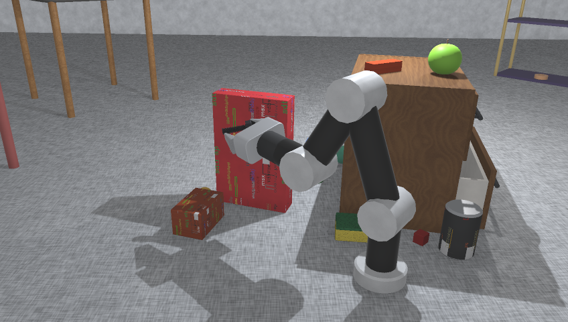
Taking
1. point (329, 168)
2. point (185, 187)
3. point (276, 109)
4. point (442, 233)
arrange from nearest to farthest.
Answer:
point (329, 168) < point (442, 233) < point (276, 109) < point (185, 187)

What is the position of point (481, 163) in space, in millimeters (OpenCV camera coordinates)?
(474, 6, 1104)

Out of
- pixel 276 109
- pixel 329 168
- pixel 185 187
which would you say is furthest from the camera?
pixel 185 187

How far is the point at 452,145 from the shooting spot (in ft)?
3.226

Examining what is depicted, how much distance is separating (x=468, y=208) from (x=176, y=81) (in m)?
1.804

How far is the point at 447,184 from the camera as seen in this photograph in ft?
3.343

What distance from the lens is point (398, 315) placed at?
813mm

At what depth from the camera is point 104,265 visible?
3.058 feet

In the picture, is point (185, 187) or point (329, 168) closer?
point (329, 168)

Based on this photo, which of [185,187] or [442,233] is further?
[185,187]

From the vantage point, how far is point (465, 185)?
103.2 cm

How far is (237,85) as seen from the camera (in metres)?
2.340

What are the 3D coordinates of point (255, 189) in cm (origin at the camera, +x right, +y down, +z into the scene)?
(-7.1, 7.1, 114.4)

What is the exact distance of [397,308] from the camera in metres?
0.829

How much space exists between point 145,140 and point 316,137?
933 mm

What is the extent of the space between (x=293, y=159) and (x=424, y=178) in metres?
0.350

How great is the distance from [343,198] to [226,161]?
11.90 inches

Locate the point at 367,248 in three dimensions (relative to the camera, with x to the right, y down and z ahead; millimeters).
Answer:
(160, 168, 883)

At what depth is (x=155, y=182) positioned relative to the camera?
4.228ft

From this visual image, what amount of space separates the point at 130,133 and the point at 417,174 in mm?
1072

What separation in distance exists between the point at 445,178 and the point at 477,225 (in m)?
0.126

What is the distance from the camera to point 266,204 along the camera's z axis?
1.150 metres
